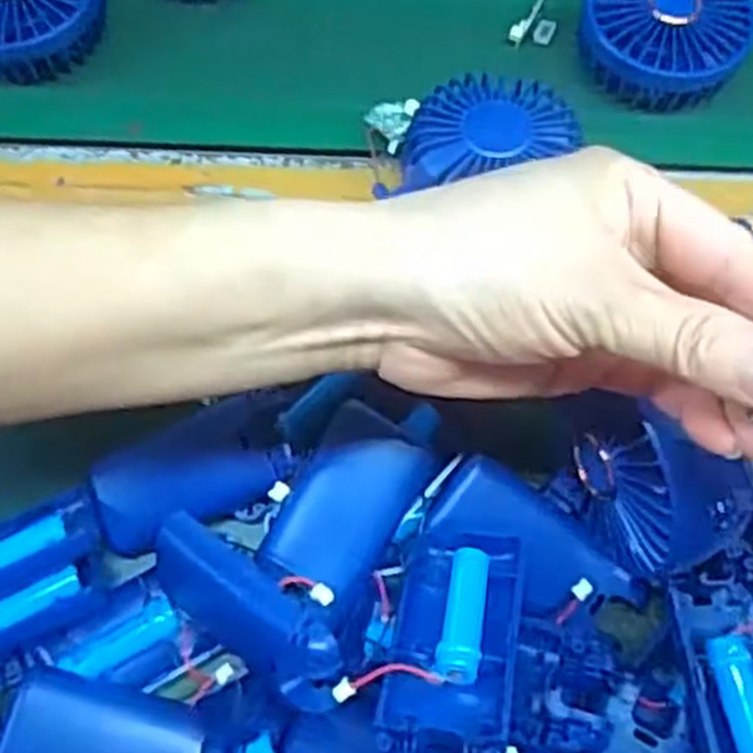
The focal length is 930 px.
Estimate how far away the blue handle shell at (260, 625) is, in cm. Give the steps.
Endpoints: (158, 532), (337, 683)
Actual span ≈ 8.8 cm
Span in pixels = sqrt((337 - 158)^2 + (683 - 532)^2) = 234 px
Depth = focal length * actual span / span in pixels = 930 * 8.8 / 234 = 35.0 cm
